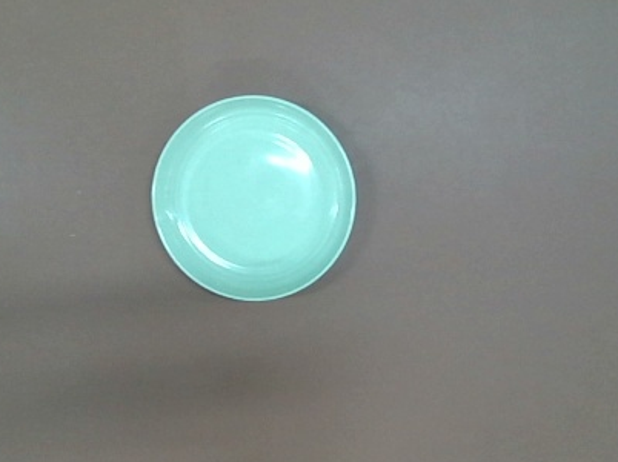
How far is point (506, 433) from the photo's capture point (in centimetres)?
62.0

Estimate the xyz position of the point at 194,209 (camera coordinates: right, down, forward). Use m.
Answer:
(-0.116, -0.021, 0.605)

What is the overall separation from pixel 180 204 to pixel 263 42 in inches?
7.05

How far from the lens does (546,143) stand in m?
0.597

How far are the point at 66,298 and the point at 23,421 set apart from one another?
151 millimetres

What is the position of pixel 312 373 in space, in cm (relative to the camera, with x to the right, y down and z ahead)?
(0.4, 15.2, 62.0)

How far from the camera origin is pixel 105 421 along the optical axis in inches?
24.78

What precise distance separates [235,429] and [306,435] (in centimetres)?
7.7

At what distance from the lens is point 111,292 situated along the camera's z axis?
61.8 cm

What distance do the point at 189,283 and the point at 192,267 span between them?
1.09 inches

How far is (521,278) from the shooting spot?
0.608 meters

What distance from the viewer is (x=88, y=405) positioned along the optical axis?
629 mm

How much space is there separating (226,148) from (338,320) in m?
0.209

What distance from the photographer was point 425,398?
2.032ft

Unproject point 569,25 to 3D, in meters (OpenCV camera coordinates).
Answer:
(0.249, -0.196, 0.588)

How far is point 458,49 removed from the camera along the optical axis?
0.593 m

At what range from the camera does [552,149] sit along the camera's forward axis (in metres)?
0.597

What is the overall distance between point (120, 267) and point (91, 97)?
0.569 feet
